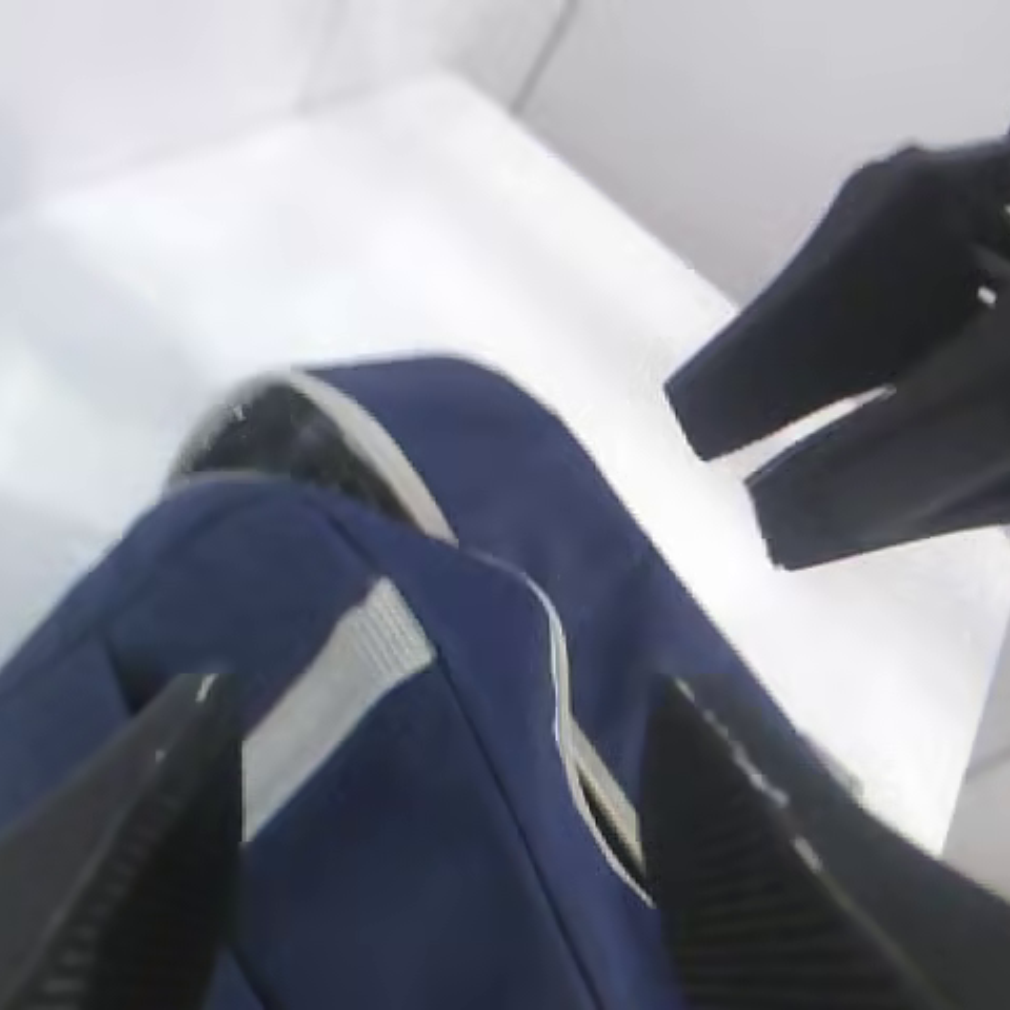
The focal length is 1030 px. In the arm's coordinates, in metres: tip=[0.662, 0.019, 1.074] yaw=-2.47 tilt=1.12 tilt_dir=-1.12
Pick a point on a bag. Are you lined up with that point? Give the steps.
Bag: at (447, 844)
Going straight down, the gripper lands: below the picture
Error right in the picture ≈ 0.038 m
Error up in the picture ≈ 0.025 m
Picture right, in the arm's axes = (cos(yaw), sin(yaw)) = (cos(-2.47), sin(-2.47)) = (-0.783, -0.622)
Picture up, in the arm's axes = (-sin(yaw), cos(yaw)) = (0.622, -0.783)
Move = error right × picture right + error up × picture up = 0.038 × (-0.783, -0.622) + 0.025 × (0.622, -0.783) = (-0.014, -0.043) m
New position = tip + move = (0.662, 0.019) + (-0.014, -0.043) = (0.648, -0.024) m
Length of the move = √((-0.014)² + (-0.043)²) = 0.045 m
Lined up (within 0.02 m)? 0.045 ≥ 0.02, so no
